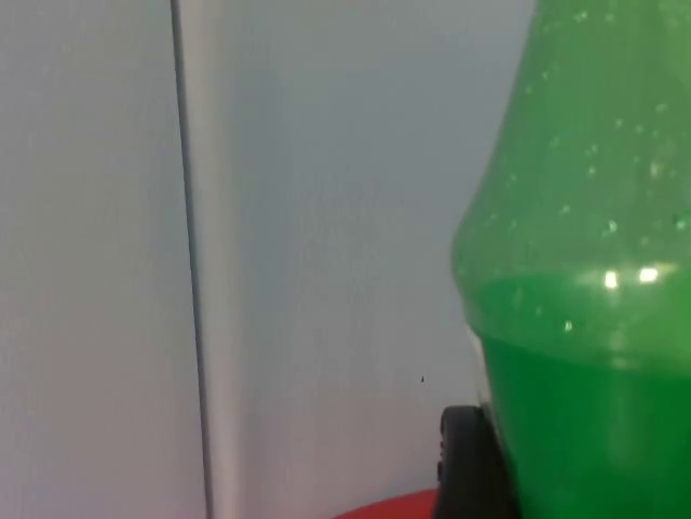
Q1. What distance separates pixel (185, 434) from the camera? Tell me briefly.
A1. That's 0.231 metres.

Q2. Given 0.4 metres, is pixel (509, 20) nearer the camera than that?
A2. Yep

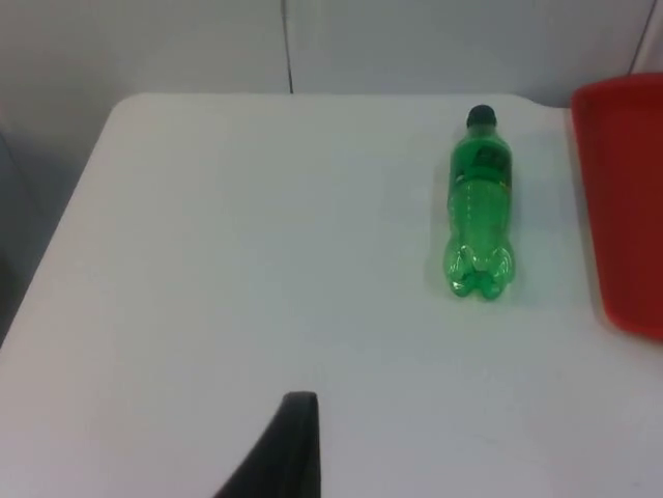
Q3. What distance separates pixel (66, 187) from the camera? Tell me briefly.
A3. That's 0.908 metres.

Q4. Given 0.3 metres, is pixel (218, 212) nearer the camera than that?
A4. Nope

